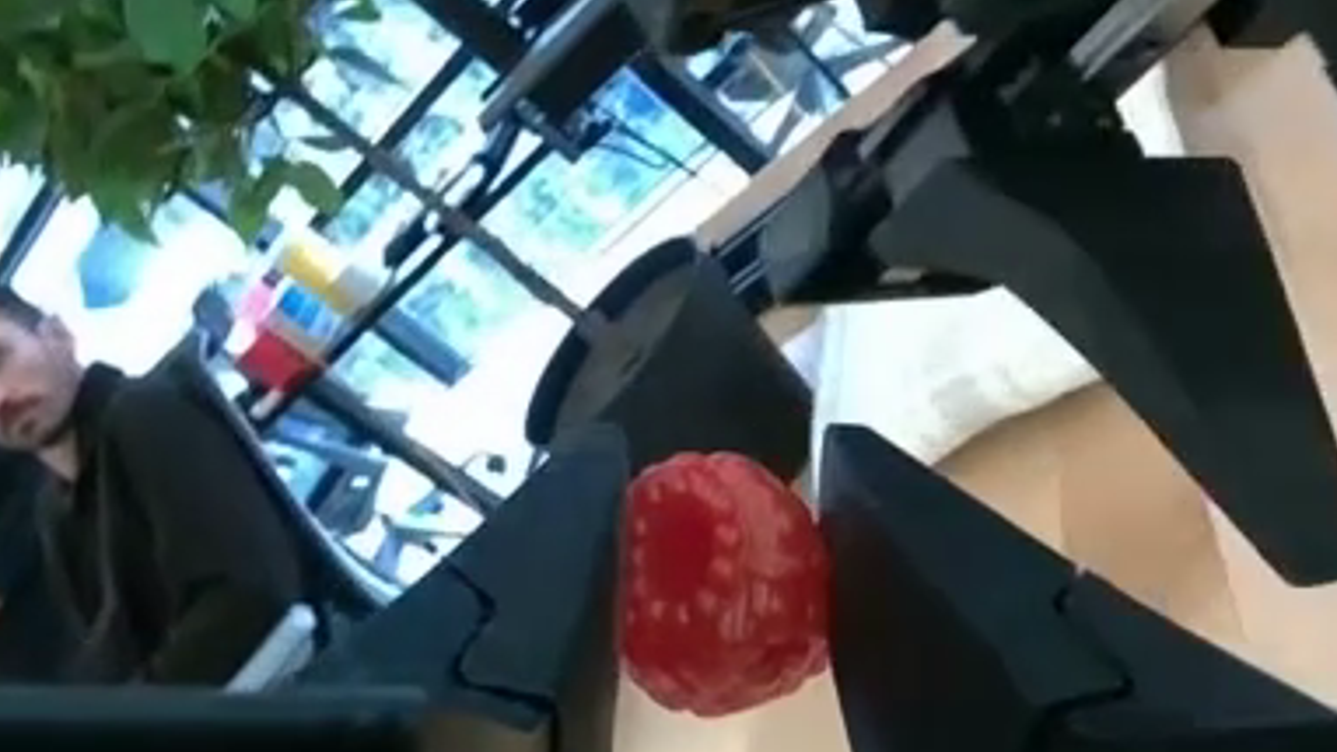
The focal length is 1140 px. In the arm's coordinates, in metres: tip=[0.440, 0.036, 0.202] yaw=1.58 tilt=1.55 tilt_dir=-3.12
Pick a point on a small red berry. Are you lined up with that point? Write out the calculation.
Small red berry: pixel (719, 589)
Going straight down, the gripper lands at: (726, 474)
Error right in the image ~ -0.003 m
Error up in the image ~ -0.014 m
Image right, in the arm's axes = (cos(yaw), sin(yaw)) = (cos(1.58), sin(1.58)) = (-0.009, 1.000)
Image up, in the arm's axes = (-sin(yaw), cos(yaw)) = (-1.000, -0.009)
Move = error right * image right + error up * image up = -0.003 * (-0.009, 1.000) + (-0.014) * (-1.000, -0.009) = (0.014, -0.003) m
New position = tip + move = (0.440, 0.036) + (0.014, -0.003) = (0.454, 0.033) m
Distance to move = sqrt(0.014**2 + (-0.003)**2) = 0.014 m
Lined up (within 0.02 m)? 0.014 < 0.02, so yes
